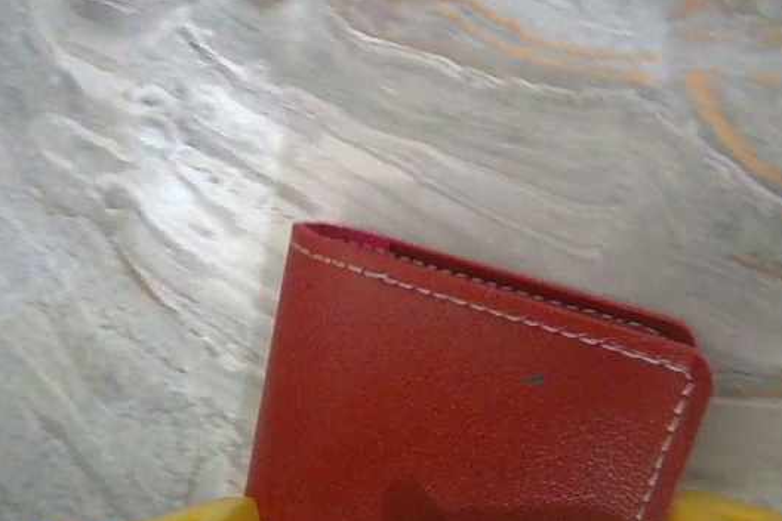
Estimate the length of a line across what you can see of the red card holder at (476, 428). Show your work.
True size ~ 7.2 cm
Edge pixels: (257, 435), (669, 506)
Apparent size = sqrt((669 - 257)**2 + (506 - 435)**2) = 418 px
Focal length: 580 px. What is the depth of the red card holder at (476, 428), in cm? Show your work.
Distance from the camera = focal length * true size / apparent size = 580 * 7.2 / 418 = 10.0 cm
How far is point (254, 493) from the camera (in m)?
0.107
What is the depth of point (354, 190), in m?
0.117
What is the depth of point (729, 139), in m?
0.090
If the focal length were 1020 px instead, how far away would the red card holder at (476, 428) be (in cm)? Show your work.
Distance from the camera = focal length * true size / apparent size = 1020 * 7.2 / 418 = 17.6 cm
